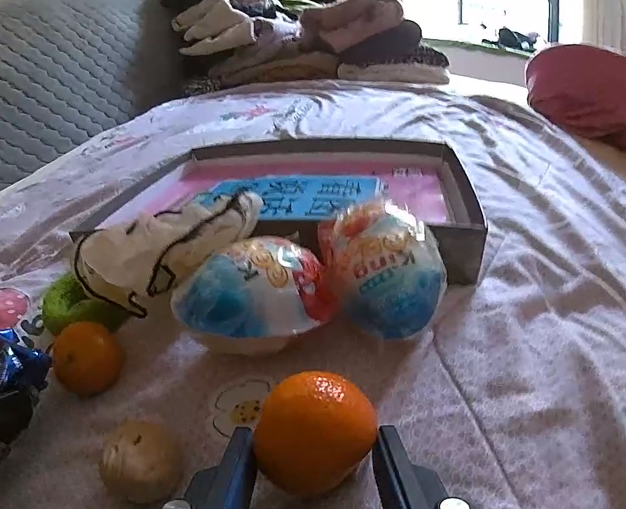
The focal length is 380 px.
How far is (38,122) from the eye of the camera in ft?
2.400

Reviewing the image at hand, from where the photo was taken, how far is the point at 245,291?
0.137m

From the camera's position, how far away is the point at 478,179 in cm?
37.0

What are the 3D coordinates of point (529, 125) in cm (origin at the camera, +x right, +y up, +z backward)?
(38.5, 25.9, -58.2)

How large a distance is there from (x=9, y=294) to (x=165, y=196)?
0.192 metres

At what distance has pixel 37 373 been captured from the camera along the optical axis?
0.428ft

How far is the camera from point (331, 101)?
2.400 ft

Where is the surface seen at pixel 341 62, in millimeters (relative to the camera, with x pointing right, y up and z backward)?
(96, 702, -1234)

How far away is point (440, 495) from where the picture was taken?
69mm

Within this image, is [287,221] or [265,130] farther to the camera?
[265,130]

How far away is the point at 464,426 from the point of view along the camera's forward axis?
5.00 inches

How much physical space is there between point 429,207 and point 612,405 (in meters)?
0.205

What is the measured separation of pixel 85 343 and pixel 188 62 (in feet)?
4.846

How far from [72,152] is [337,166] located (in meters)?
0.705

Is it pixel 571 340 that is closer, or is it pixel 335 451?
pixel 335 451

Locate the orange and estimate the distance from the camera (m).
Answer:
[314, 433], 0.091 m

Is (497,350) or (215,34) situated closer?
(497,350)

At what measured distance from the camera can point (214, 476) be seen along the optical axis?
78 millimetres
